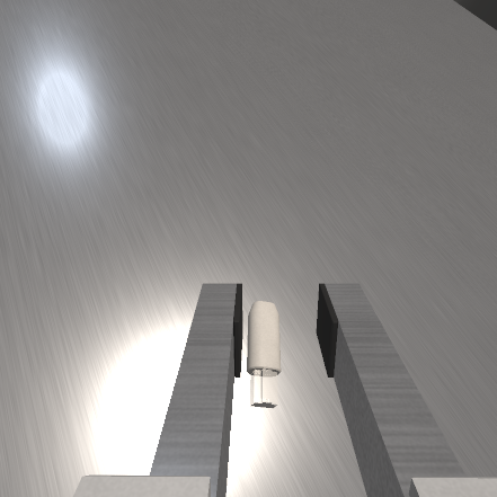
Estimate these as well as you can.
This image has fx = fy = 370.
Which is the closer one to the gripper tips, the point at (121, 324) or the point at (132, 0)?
the point at (121, 324)

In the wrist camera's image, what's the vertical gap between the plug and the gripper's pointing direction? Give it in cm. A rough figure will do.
4 cm down

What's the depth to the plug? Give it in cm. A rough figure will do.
18 cm

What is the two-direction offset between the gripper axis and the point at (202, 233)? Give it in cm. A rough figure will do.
4 cm to the left; 0 cm up

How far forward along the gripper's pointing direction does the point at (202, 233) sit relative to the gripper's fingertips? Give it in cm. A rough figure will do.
8 cm

